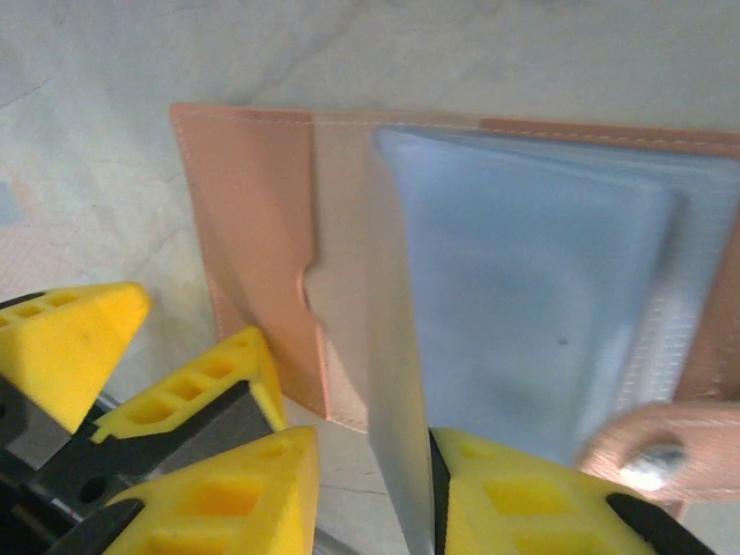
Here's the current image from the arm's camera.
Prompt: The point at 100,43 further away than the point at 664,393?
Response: yes

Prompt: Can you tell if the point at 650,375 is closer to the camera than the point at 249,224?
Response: yes

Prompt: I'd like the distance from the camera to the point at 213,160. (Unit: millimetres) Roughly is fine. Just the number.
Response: 153

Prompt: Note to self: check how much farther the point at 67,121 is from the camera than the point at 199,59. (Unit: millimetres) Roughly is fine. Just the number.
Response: 52

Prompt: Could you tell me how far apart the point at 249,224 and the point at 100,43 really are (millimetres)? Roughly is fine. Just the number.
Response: 89

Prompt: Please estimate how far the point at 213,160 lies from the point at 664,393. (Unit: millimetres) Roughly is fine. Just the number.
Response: 143

